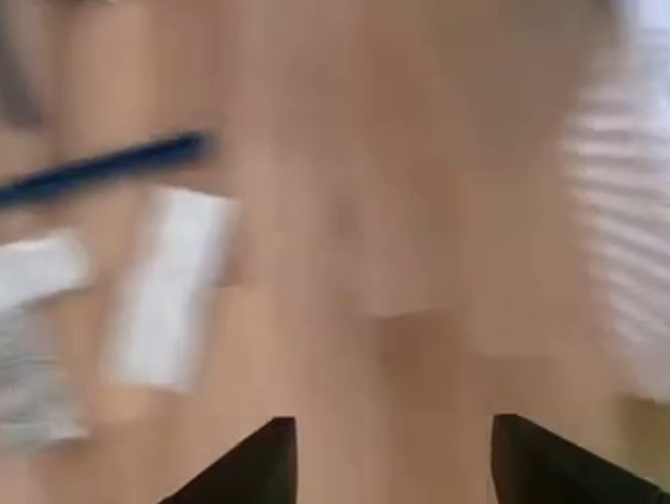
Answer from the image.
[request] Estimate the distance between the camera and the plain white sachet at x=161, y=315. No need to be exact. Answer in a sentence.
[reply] It's about 24 cm away.
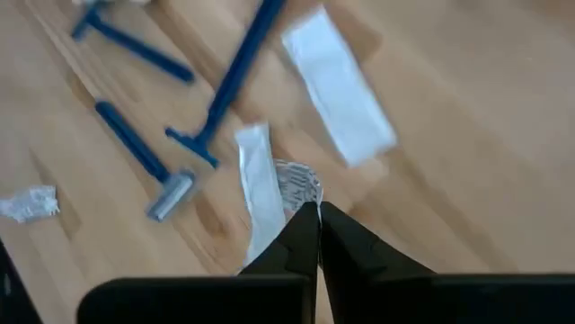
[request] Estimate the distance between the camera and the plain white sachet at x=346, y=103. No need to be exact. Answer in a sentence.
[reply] It's about 15 cm away.
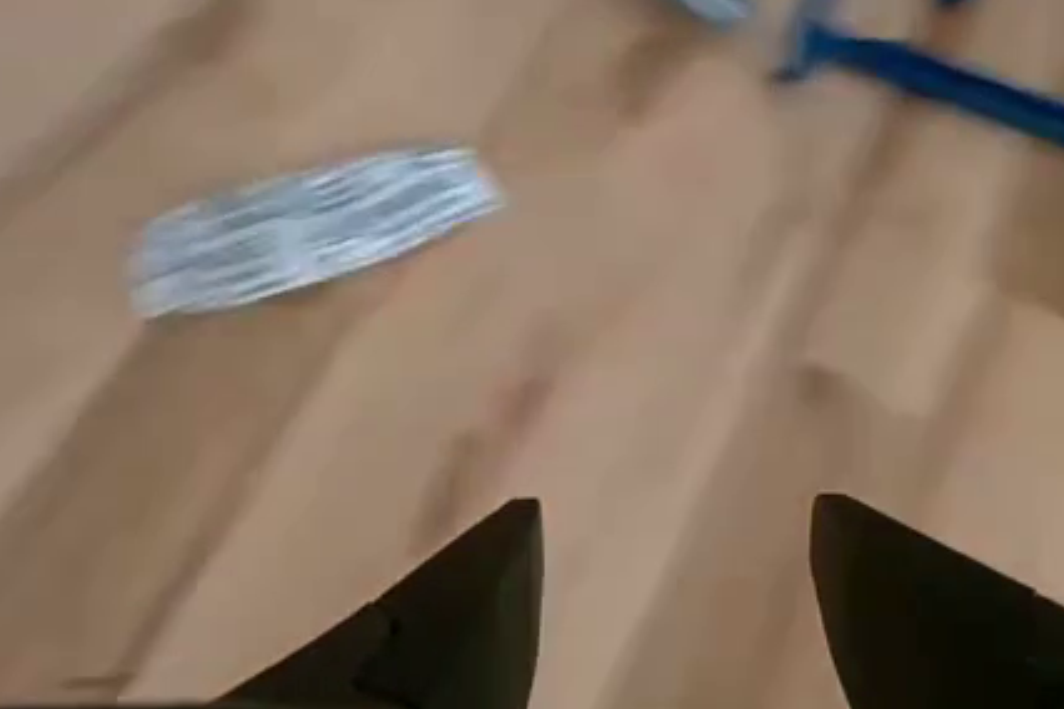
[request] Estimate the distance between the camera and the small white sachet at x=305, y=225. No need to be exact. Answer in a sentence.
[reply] It's about 19 cm away.
